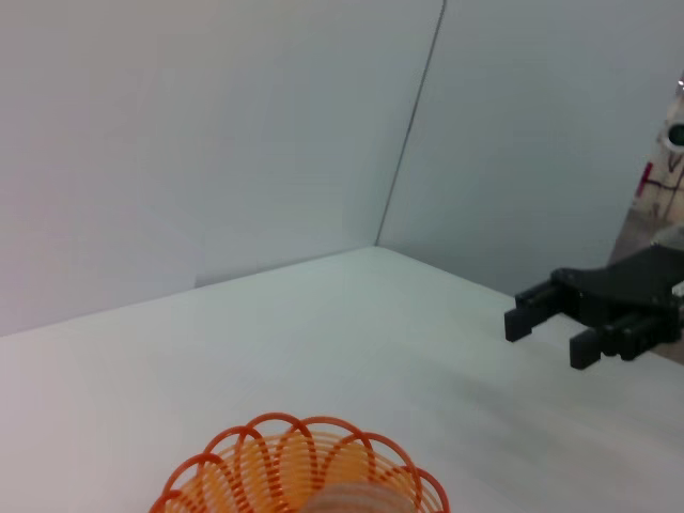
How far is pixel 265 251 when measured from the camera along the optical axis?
2.301ft

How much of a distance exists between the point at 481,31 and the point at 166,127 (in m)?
0.528

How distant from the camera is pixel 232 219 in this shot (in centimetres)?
62.8

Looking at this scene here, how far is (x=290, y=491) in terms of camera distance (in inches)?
13.78

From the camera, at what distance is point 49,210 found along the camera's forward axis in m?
0.451

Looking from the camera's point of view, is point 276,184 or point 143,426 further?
point 276,184

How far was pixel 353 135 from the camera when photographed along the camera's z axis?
763 millimetres

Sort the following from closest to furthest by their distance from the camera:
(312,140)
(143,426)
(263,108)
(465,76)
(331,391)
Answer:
(143,426) < (331,391) < (263,108) < (312,140) < (465,76)

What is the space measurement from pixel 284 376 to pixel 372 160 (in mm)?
400

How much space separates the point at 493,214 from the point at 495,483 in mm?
531

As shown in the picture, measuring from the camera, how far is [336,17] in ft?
2.118

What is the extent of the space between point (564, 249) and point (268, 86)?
0.500 meters

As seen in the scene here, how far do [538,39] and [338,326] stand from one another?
490 millimetres

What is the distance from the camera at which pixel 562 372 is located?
2.170ft

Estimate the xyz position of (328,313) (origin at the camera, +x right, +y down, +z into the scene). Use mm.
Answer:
(-6, 54, 656)

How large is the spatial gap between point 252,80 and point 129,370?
10.68 inches

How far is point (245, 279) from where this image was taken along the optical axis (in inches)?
27.10

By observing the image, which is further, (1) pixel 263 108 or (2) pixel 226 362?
(1) pixel 263 108

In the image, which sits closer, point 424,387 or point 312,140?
point 424,387

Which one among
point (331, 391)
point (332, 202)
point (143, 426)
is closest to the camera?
point (143, 426)

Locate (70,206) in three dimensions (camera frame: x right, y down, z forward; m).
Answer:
(-0.187, -0.038, 0.464)

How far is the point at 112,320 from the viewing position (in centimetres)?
52.7

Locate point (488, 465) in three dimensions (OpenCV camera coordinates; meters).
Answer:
(0.108, 0.145, 0.461)
